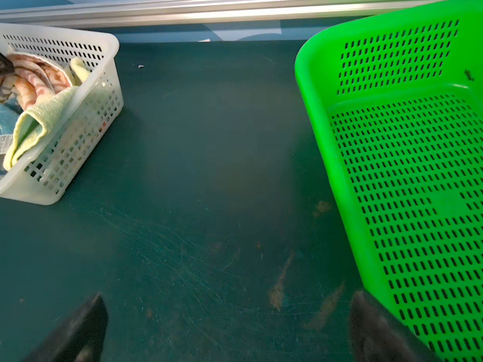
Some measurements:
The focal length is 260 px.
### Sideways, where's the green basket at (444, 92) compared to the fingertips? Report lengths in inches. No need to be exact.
12 right

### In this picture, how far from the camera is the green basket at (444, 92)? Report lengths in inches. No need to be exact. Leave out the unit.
14

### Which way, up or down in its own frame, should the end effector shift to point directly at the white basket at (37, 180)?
down

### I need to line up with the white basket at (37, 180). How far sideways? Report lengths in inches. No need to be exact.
9 left

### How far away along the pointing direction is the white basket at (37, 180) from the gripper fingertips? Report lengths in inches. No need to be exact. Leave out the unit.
9

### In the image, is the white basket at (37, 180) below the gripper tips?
no

